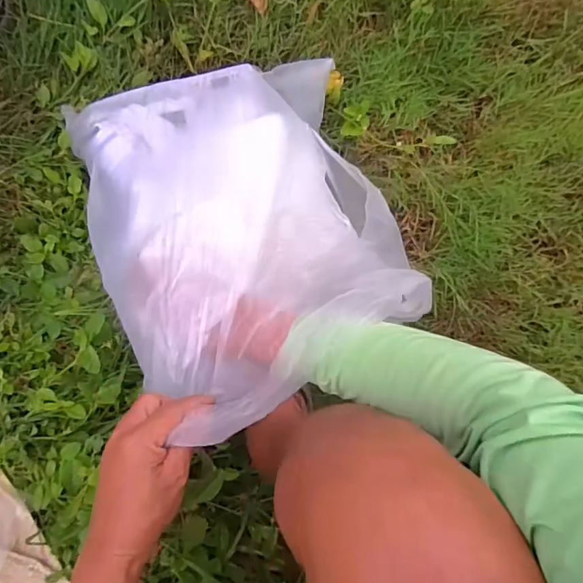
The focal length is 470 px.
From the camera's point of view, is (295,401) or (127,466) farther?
(295,401)

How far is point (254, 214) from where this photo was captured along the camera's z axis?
522mm

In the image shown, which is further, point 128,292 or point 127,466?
point 128,292

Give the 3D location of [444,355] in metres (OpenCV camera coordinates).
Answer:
(0.110, 0.045, 0.354)

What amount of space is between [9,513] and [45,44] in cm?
66.8

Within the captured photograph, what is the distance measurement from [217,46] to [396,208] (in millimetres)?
404

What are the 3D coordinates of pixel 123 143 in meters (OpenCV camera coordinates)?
(-0.246, -0.216, 0.651)

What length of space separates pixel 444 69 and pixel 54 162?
0.623 m

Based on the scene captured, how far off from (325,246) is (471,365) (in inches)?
8.07

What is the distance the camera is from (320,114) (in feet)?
2.381

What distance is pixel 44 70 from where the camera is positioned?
69.4 cm

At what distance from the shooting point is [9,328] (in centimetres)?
63.6

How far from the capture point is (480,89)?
746 millimetres

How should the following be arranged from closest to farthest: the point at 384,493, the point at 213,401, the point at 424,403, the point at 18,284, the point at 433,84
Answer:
the point at 384,493, the point at 424,403, the point at 213,401, the point at 18,284, the point at 433,84

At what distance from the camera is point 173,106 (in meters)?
0.690

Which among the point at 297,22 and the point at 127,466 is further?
the point at 297,22

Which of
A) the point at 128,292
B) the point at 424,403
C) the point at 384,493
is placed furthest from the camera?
the point at 128,292

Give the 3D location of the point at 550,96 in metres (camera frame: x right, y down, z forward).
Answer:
(0.394, -0.302, 0.734)

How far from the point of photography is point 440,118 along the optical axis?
0.752 m

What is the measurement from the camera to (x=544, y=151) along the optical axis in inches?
29.69

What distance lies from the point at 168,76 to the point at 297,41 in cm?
22.5

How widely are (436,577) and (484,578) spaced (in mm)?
20

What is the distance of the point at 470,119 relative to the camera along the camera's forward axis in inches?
29.82
